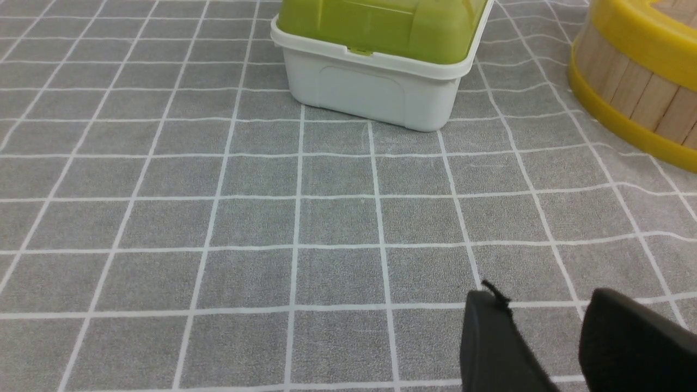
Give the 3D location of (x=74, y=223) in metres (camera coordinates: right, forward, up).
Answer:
(-0.161, 0.288, -0.012)

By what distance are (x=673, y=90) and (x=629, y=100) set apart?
34 mm

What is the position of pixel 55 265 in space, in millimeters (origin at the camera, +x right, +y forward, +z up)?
(-158, 265, -34)

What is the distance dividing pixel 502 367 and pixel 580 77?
0.38 metres

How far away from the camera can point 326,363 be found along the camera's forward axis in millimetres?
229

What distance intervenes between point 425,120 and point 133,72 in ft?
0.82

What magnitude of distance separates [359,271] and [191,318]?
0.292 ft

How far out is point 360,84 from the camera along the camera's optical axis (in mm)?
348

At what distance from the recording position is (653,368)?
8.9 cm

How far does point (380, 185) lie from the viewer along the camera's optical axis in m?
0.32

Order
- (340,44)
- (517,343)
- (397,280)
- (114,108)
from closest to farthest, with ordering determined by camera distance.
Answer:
(517,343)
(397,280)
(340,44)
(114,108)

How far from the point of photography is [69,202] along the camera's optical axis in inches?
11.84

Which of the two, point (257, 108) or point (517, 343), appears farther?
point (257, 108)

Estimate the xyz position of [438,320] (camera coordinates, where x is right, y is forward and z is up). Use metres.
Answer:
(0.044, 0.248, -0.060)

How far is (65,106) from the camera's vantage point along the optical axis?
1.243ft

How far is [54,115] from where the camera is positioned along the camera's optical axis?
37.0 centimetres

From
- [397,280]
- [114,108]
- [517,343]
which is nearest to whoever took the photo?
[517,343]

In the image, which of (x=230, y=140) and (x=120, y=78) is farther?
(x=120, y=78)

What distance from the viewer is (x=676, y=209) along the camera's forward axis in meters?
0.31

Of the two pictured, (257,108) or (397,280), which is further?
(257,108)

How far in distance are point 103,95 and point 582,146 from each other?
1.211 feet

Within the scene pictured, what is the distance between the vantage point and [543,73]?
1.441ft

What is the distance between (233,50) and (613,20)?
312 millimetres
